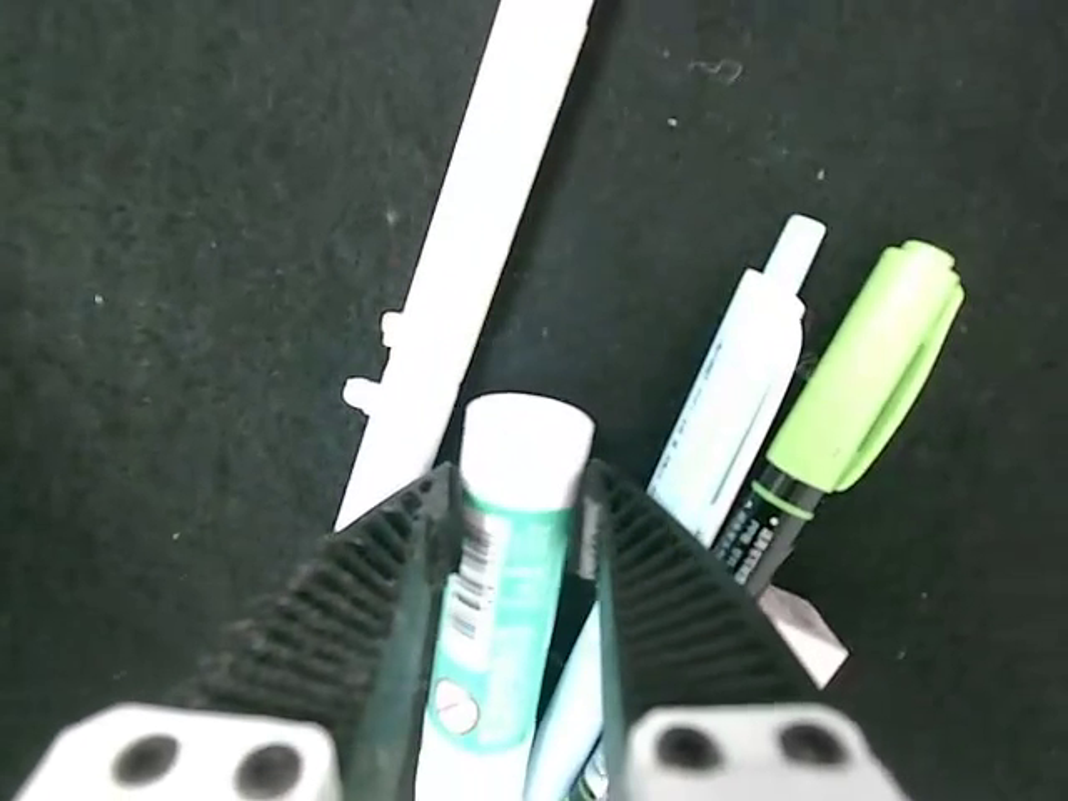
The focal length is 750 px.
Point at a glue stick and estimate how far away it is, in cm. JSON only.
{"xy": [524, 449], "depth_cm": 12.0}
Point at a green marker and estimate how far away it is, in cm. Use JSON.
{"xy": [873, 371], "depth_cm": 12.0}
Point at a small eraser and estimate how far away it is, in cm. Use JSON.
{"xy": [810, 638], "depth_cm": 13.5}
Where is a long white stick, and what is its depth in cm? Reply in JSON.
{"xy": [536, 37], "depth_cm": 11.4}
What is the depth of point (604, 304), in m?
0.127
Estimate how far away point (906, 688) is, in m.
0.150
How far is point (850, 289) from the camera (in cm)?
12.6
